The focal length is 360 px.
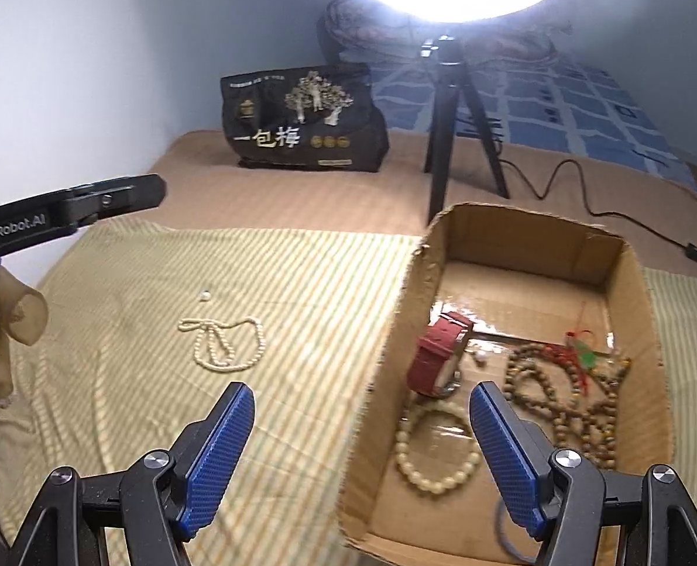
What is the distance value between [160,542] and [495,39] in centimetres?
117.1

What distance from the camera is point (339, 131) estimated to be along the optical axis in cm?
43.3

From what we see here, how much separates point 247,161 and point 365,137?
0.214 metres

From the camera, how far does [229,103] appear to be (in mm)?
466

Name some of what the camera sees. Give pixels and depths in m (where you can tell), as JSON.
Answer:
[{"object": "cardboard box", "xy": [392, 348], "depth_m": 0.208}, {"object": "cream bead bracelet", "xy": [437, 453]}, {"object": "blue bangle", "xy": [508, 545]}, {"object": "loose pearl", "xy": [204, 296], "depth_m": 0.343}, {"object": "red watch", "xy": [437, 354], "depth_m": 0.198}]

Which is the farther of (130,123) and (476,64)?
(476,64)

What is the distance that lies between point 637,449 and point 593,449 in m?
0.032

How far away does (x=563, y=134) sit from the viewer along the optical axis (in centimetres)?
53.5

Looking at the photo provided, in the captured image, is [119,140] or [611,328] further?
[119,140]

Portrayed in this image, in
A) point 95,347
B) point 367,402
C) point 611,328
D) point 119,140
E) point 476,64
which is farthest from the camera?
point 476,64

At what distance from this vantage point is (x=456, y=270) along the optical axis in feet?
1.010

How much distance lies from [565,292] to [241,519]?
311 mm

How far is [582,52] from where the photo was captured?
98.5cm

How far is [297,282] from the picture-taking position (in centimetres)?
33.6

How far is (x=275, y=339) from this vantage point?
0.963 ft

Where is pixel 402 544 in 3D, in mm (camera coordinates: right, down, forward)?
(31, 153, 169)

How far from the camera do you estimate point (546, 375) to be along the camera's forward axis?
0.224m

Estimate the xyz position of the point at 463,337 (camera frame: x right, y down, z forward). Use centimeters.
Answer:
(6.8, 3.3, 20.6)
